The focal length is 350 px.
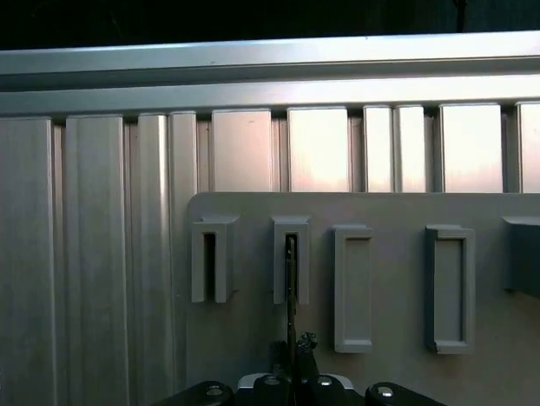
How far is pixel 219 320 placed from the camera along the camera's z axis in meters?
0.173

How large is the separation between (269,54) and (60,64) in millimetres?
111

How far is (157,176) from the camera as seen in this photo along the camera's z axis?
18.1 centimetres

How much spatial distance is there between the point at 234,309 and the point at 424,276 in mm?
96

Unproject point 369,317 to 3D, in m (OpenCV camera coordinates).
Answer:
(0.047, 0.055, 0.163)

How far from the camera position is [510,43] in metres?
0.178

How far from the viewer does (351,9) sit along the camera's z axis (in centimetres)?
103.5

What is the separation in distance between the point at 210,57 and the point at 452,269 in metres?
0.160

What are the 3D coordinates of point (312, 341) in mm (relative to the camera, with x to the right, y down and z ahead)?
(19, 63, 157)

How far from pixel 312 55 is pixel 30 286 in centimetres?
19.3

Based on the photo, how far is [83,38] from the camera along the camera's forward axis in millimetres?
1032

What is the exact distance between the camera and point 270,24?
1.035 metres

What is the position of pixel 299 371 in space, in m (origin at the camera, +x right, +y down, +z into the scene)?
(0.011, 0.062, 0.125)

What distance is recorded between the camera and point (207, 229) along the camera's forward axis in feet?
0.499

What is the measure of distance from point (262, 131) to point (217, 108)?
27 millimetres

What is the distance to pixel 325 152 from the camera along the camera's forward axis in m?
0.179

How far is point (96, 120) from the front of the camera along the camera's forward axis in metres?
0.182

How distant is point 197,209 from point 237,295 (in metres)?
0.048
